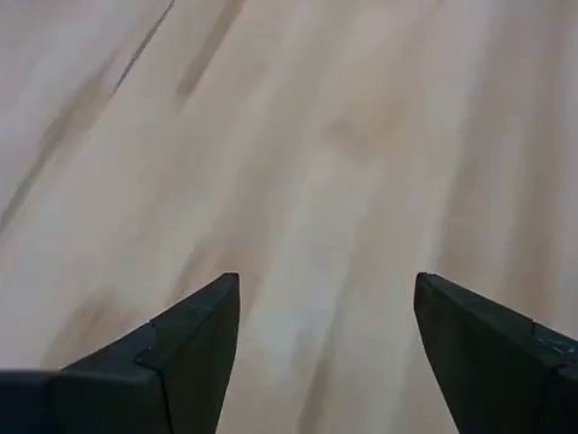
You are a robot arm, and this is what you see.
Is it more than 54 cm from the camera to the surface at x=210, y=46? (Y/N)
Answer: N
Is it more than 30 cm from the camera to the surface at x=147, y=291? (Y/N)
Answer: N
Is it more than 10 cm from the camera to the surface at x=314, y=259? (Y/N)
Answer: Y
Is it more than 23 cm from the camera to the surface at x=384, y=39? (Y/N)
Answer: Y
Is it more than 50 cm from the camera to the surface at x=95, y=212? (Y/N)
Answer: N
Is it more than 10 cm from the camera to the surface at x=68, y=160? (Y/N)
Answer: Y
